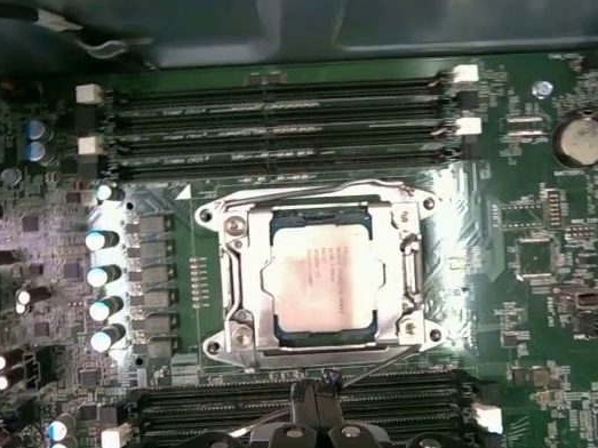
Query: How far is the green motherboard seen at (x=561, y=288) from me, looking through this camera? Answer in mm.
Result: 198 millimeters.
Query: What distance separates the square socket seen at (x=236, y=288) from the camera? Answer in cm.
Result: 18.8 centimeters.
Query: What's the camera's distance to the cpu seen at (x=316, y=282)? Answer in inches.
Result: 7.3 inches.
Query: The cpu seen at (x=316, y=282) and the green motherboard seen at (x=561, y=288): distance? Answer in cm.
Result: 10.8 centimeters.
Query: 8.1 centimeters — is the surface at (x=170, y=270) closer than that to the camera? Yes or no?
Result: No.
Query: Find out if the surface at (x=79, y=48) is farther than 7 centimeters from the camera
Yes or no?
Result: Yes.
